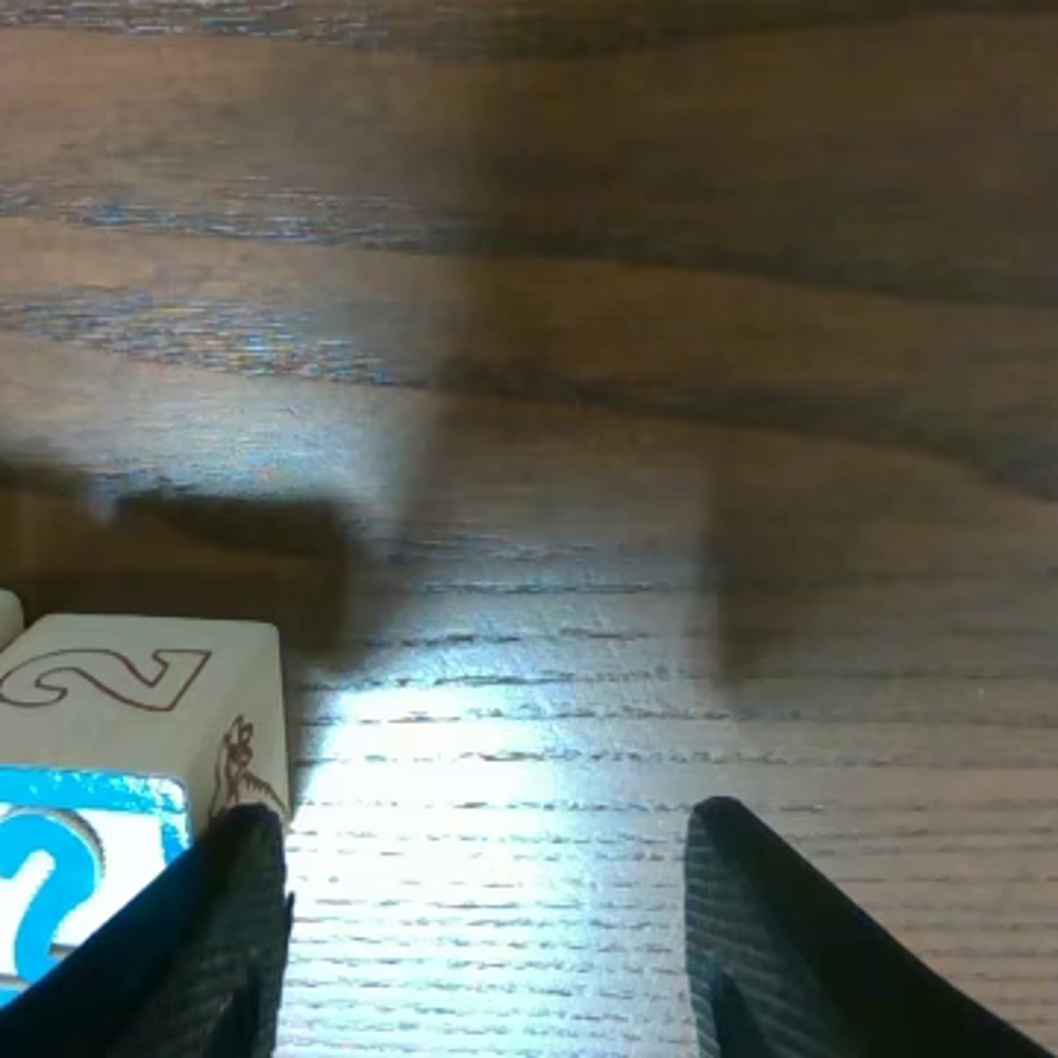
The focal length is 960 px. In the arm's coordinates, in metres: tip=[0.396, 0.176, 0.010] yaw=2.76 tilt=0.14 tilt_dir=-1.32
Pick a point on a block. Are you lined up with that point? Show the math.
Block: pixel (107, 736)
Spot straight below the gripper: (486, 760)
Offset right in the image ≈ -0.035 m
Offset up in the image ≈ 0.016 m
Image right, in the arm's axes = (cos(yaw), sin(yaw)) = (cos(2.76), sin(2.76)) = (-0.928, 0.372)
Image up, in the arm's axes = (-sin(yaw), cos(yaw)) = (-0.372, -0.928)
Move = offset right * image right + offset up * image up = -0.035 * (-0.928, 0.372) + 0.016 * (-0.372, -0.928) = (0.027, -0.028) m
New position = tip + move = (0.396, 0.176) + (0.027, -0.028) = (0.423, 0.148) m
Length of the move = sqrt(0.027^2 + (-0.028)^2) = 0.039 m
Lined up (within 0.02 m)? 0.039 >= 0.02, so no
